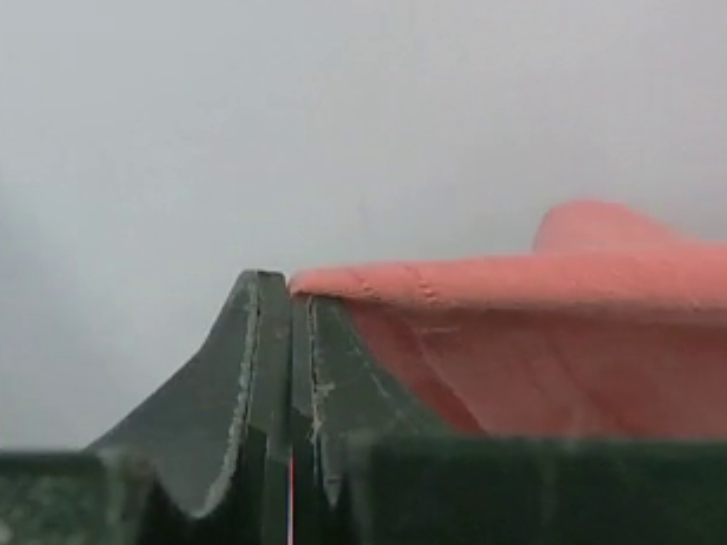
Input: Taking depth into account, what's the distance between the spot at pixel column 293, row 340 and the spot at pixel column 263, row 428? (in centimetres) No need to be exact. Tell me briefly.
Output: roughly 3 cm
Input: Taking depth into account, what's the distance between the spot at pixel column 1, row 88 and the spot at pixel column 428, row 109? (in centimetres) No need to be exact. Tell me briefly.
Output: roughly 19 cm
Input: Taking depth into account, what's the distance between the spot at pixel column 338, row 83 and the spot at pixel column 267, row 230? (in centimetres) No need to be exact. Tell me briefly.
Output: roughly 8 cm
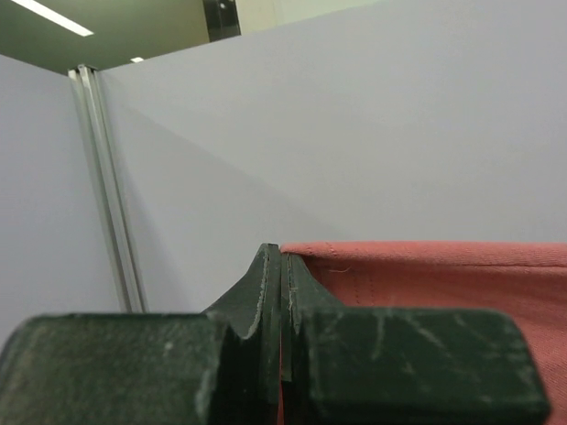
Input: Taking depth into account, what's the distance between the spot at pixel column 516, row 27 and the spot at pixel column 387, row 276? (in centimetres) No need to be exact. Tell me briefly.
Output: roughly 44 cm
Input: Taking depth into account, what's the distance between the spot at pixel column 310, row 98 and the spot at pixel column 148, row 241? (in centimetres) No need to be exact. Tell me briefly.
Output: roughly 33 cm
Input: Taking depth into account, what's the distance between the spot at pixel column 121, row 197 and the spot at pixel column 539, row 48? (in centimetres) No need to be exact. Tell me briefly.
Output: roughly 60 cm
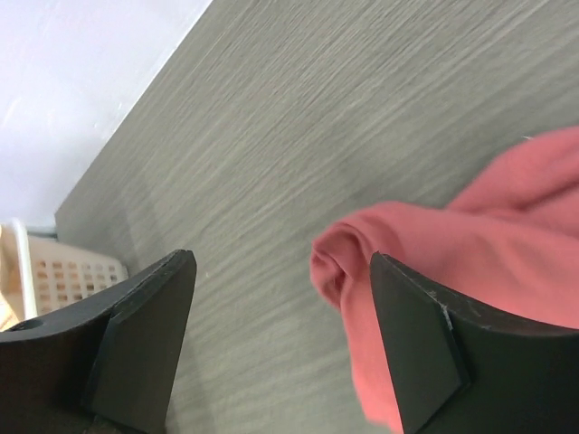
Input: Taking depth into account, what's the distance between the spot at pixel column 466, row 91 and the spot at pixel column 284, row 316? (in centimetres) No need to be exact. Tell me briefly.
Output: roughly 18 cm
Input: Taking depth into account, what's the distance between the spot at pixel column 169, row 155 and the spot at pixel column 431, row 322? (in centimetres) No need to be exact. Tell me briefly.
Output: roughly 32 cm
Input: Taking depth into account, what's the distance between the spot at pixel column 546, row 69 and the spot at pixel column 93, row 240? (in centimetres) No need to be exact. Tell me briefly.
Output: roughly 47 cm
